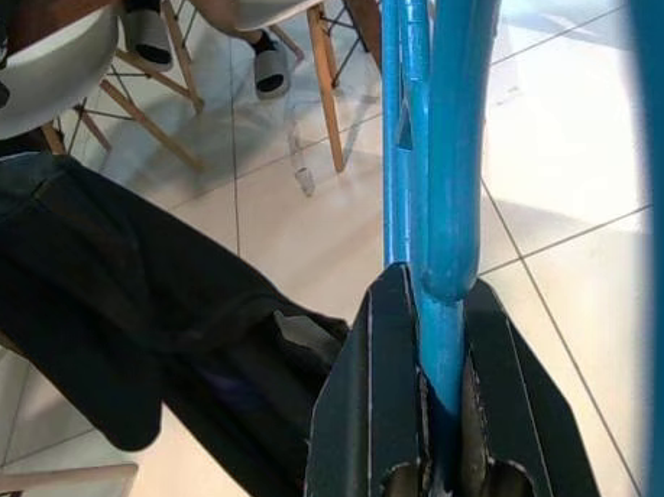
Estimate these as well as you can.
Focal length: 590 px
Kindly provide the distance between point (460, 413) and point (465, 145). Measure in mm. 35 millimeters
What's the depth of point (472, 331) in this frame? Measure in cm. 7.9 centimeters
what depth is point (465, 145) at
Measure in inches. 2.5 inches
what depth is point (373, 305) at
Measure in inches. 3.3 inches
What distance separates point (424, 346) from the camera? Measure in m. 0.076 meters
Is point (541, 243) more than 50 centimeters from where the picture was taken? yes
